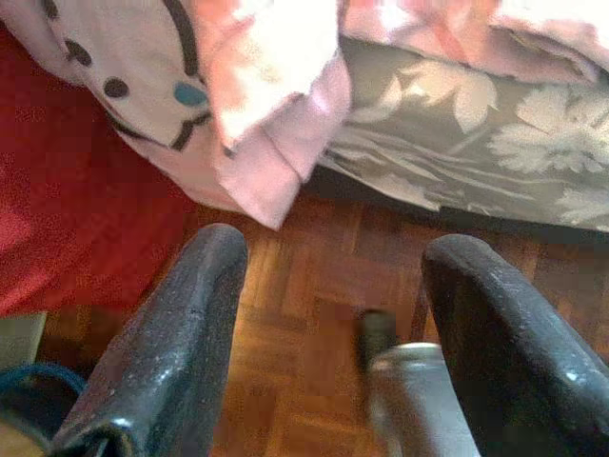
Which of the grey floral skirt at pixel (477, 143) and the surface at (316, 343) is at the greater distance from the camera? surface at (316, 343)
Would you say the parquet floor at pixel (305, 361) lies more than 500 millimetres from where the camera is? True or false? true
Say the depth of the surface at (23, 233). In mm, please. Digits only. 396
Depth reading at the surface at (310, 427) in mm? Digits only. 752
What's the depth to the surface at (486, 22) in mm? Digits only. 217
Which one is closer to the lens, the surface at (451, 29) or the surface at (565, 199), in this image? surface at (451, 29)
